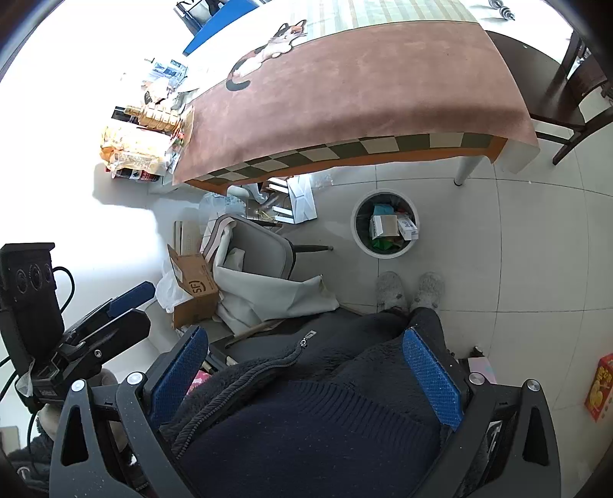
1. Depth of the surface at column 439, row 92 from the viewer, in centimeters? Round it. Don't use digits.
twenty-seven centimetres
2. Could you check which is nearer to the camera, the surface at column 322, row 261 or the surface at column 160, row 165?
the surface at column 160, row 165
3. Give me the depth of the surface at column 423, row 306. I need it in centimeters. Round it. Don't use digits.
eighty-seven centimetres
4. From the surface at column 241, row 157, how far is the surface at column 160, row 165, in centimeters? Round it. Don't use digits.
thirty-three centimetres
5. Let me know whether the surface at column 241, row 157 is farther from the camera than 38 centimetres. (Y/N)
Y
